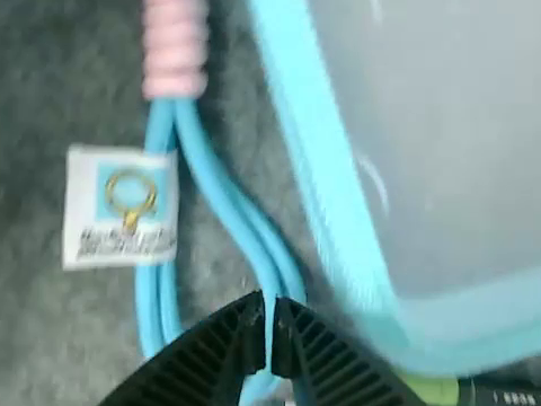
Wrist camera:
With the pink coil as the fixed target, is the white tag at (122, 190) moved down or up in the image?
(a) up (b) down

a

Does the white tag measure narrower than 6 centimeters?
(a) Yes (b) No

a

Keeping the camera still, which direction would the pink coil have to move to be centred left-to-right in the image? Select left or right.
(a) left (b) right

b

